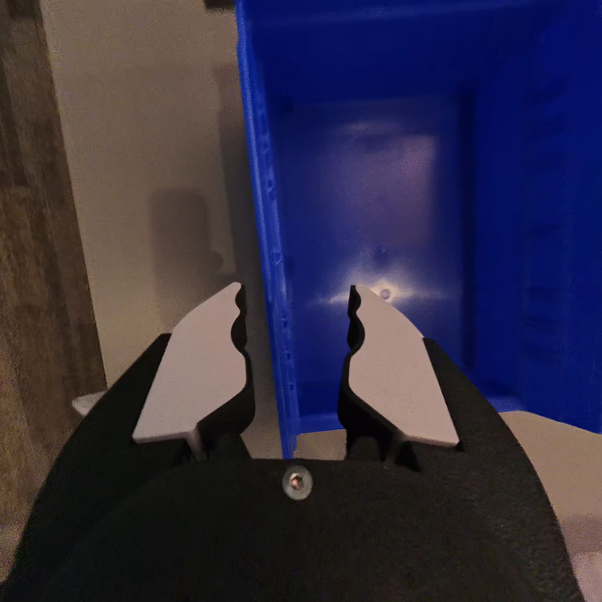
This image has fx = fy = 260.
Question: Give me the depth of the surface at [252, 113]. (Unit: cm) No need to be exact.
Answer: 14 centimeters.

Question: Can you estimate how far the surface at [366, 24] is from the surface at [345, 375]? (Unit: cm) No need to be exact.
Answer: 22 centimeters.

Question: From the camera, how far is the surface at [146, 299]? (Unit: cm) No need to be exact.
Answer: 25 centimeters.

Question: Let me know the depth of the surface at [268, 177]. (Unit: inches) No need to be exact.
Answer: 7 inches.

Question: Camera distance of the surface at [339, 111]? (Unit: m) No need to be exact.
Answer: 0.23 meters.

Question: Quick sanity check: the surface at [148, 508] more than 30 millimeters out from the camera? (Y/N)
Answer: Y.

